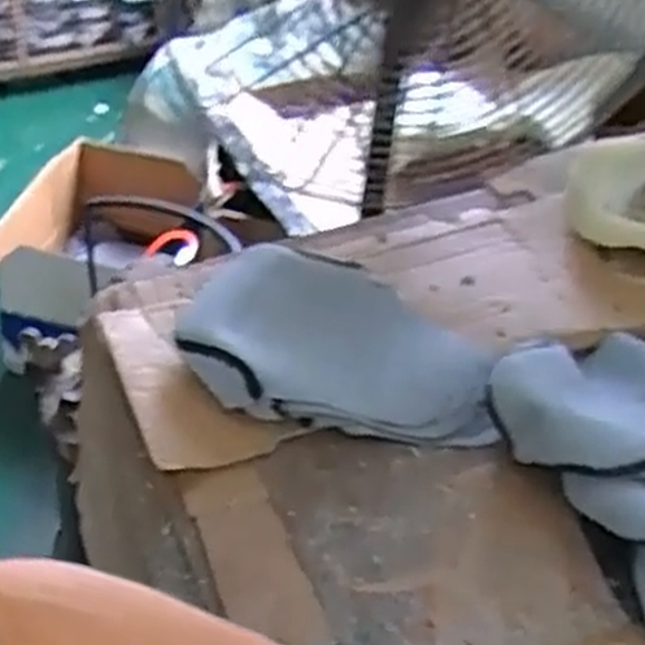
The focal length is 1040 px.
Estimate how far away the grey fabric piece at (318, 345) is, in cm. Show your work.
Edges: (176, 316), (490, 374)
Actual size ≈ 31.6 cm
Size in the image = √((490 - 176)² + (374 - 316)²) = 319 px
Depth = focal length × actual size / size in the image = 1040 × 31.6 / 319 = 103.0 cm
